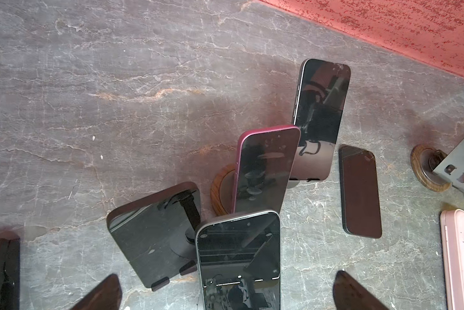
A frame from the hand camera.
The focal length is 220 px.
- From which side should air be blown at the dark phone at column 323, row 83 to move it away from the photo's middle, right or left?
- left
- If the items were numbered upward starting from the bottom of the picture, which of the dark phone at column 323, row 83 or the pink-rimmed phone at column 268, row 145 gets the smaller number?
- the pink-rimmed phone
